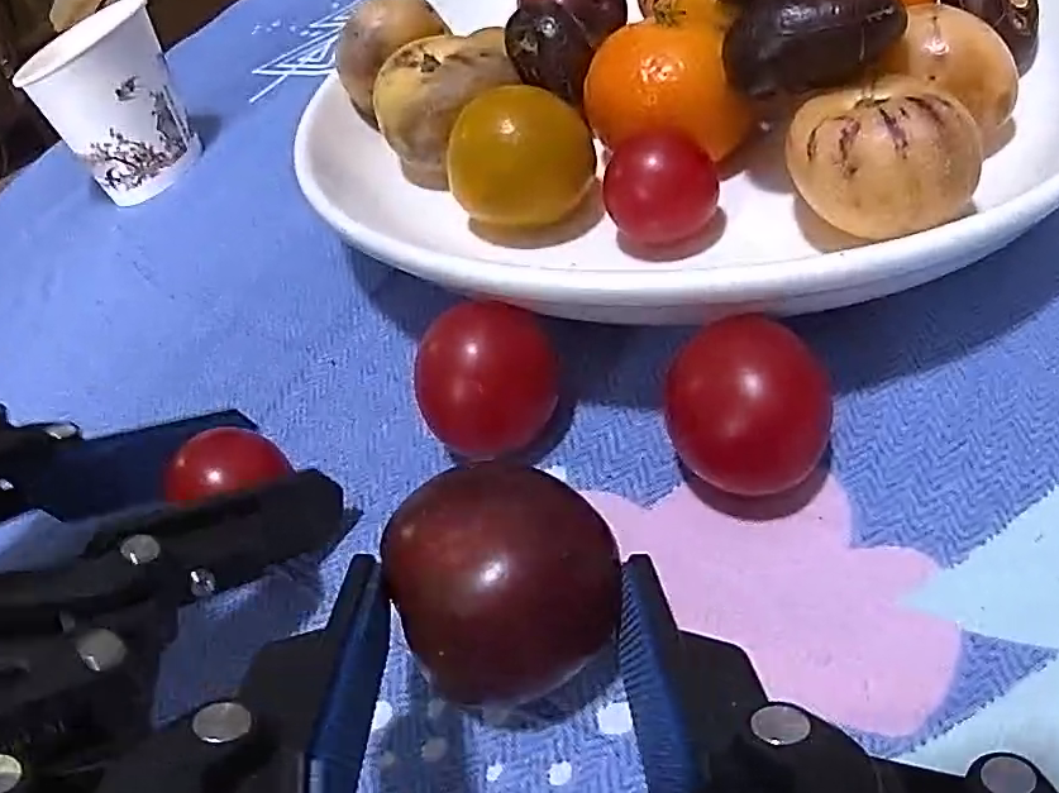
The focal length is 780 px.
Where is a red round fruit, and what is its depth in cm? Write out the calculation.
Pixel: (658, 182)
Edge pixels: (627, 141), (694, 234)
Span in the image = √((694 − 627)² + (234 − 141)²) = 115 px
Actual span ≈ 2.7 cm
Depth = focal length × actual span ÷ span in the image = 780 × 2.7 ÷ 115 = 18.3 cm
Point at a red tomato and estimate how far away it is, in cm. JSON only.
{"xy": [749, 393], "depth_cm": 12.7}
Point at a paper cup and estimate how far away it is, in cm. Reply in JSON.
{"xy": [103, 86], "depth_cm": 28.8}
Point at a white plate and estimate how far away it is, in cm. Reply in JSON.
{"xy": [769, 223], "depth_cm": 17.8}
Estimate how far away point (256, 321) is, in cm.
23.1
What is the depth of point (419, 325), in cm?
20.5
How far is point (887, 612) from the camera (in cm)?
11.9
